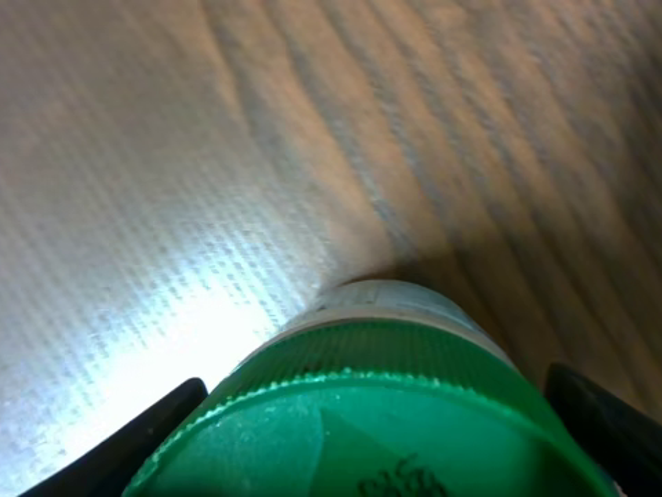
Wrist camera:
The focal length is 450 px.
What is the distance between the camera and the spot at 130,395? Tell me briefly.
From the viewpoint of this photo, the spot at 130,395 is 14.4 cm away.

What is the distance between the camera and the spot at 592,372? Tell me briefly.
From the viewpoint of this photo, the spot at 592,372 is 12.3 cm away.

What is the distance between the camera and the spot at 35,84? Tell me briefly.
From the viewpoint of this photo, the spot at 35,84 is 14.6 cm away.

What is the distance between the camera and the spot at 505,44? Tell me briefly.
From the viewpoint of this photo, the spot at 505,44 is 12.3 cm away.

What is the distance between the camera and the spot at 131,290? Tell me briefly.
From the viewpoint of this photo, the spot at 131,290 is 14.3 cm away.

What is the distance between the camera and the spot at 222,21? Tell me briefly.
From the viewpoint of this photo, the spot at 222,21 is 13.6 cm away.

